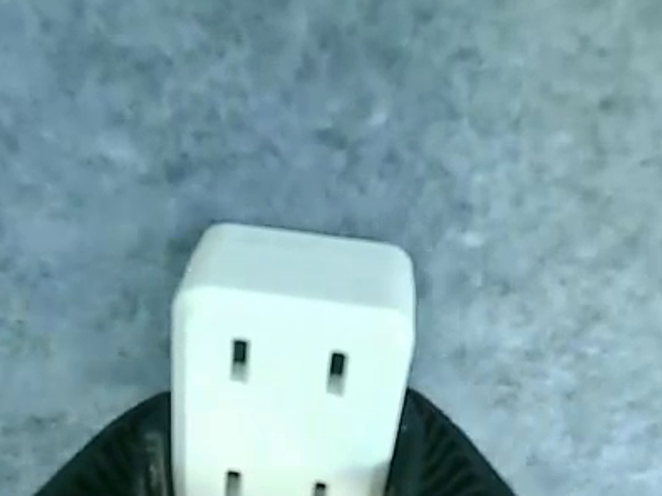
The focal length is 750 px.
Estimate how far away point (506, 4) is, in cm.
8.9
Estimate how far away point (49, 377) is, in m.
0.121
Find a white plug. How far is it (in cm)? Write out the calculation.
Pixel: (292, 324)
Edge pixels: (173, 388), (400, 415)
Size in pixels = sqrt((400 - 173)^2 + (415 - 388)^2) = 229 px
Actual size: about 3.0 cm
Depth = focal length * actual size / size in pixels = 750 * 3.0 / 229 = 9.8 cm
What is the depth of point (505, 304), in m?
0.110
